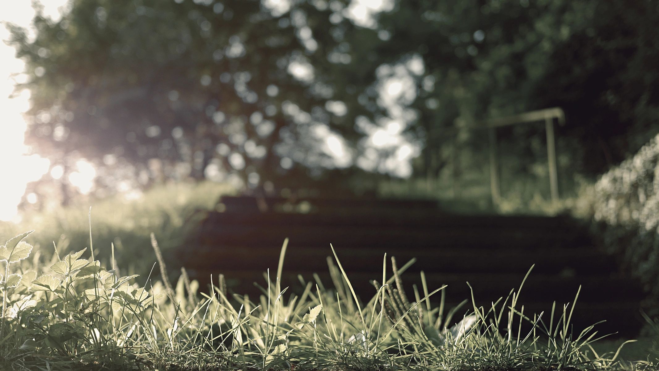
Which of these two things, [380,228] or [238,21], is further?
[238,21]

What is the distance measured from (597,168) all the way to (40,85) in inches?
471

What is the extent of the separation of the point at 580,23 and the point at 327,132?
25.8ft

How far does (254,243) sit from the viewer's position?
12.8 feet

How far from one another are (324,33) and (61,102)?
720 cm

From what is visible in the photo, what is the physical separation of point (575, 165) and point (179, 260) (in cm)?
519

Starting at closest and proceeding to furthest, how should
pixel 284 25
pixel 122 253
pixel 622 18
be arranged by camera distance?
pixel 122 253 < pixel 622 18 < pixel 284 25

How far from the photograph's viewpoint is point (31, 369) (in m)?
1.18

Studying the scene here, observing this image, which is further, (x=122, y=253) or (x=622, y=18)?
(x=622, y=18)

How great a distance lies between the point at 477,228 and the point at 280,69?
7.96 meters

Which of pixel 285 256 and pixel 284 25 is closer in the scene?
pixel 285 256

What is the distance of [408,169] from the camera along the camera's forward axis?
1046 cm

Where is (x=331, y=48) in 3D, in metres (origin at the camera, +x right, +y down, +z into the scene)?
(0.06, -3.48, 10.62)

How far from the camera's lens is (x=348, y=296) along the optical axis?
2.04 m

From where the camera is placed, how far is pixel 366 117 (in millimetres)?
12664

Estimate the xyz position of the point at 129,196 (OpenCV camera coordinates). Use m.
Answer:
(-2.69, 0.15, 5.61)

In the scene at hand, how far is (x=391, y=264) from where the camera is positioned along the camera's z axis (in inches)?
137

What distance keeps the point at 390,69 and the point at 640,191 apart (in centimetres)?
1114

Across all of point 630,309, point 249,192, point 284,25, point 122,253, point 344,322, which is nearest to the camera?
point 344,322

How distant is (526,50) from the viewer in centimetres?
845

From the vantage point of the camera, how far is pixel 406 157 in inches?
432

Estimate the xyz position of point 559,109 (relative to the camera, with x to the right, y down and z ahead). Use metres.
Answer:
(2.48, -0.82, 4.50)

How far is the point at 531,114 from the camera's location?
4.93 m
